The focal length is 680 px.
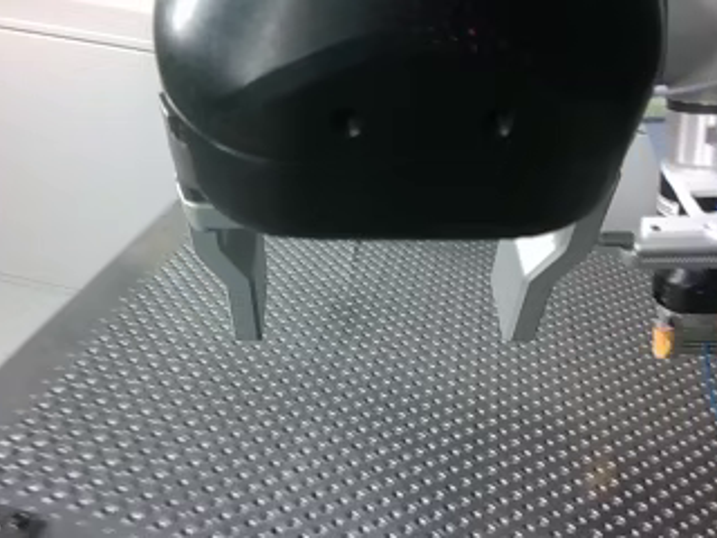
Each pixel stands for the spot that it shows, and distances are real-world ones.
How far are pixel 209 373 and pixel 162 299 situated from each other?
0.130 meters

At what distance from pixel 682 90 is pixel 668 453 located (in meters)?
0.308

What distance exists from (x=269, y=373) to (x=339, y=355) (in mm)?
76

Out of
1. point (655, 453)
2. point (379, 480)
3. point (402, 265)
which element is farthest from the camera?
point (402, 265)

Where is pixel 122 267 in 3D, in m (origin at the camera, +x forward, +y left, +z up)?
(0.749, 0.263, 0.001)

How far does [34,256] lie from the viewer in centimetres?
180.2

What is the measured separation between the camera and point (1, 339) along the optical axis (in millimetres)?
1675

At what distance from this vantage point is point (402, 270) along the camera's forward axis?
0.829 meters

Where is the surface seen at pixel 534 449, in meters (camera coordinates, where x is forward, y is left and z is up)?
(0.590, -0.151, -0.156)

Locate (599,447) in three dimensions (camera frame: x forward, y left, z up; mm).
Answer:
(603, -211, -156)

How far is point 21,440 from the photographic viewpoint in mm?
518

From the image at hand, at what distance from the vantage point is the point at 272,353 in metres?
0.656

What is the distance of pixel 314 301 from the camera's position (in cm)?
74.4

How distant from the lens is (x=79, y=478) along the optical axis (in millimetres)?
496

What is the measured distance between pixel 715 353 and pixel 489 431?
199 mm

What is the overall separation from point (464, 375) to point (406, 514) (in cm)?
18.9

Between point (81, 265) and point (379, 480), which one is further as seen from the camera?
point (81, 265)

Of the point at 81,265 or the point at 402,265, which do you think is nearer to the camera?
the point at 402,265

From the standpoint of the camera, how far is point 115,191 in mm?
1657

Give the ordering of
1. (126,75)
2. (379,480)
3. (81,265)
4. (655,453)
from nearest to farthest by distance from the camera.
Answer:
1. (379,480)
2. (655,453)
3. (126,75)
4. (81,265)

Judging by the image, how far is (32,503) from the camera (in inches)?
18.54

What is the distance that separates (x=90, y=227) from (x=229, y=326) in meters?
1.187

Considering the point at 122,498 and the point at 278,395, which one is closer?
the point at 122,498
